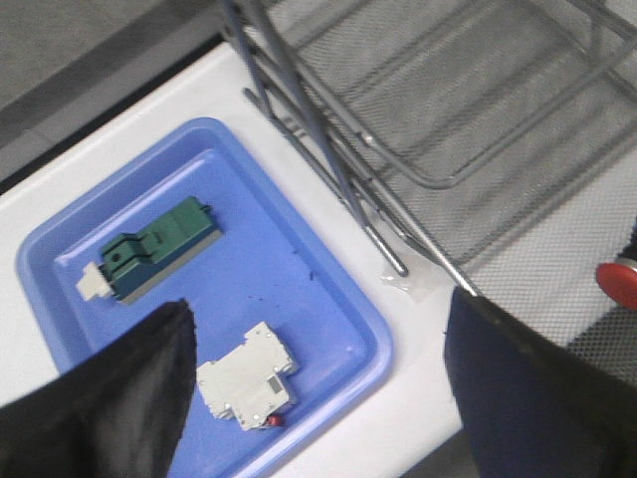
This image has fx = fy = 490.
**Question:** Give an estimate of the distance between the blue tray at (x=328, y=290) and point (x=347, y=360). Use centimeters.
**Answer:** Best guess: 6.4 cm.

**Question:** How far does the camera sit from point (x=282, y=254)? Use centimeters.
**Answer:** It's roughly 47.2 cm from the lens.

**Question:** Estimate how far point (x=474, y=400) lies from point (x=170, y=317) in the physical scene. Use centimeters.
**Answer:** Straight line: 6.5 cm.

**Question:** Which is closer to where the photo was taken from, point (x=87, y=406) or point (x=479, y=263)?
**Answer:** Point (x=87, y=406) is the nearer one.

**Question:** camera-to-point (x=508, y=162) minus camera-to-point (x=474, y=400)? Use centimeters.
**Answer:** Point (x=508, y=162) is farther by 35.5 cm.

